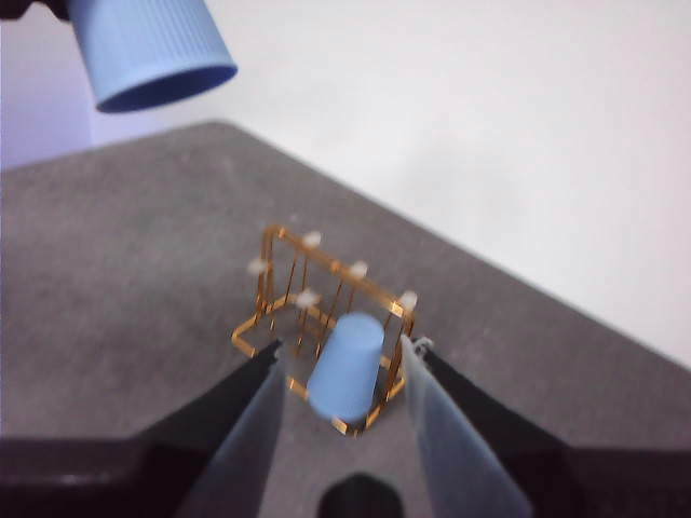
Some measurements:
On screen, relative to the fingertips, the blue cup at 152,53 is higher.
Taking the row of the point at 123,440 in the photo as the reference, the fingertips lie above it.
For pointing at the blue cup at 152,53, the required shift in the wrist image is up.
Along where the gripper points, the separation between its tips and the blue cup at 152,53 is 14.8 cm.
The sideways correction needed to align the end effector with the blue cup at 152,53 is 9.9 cm to the left.
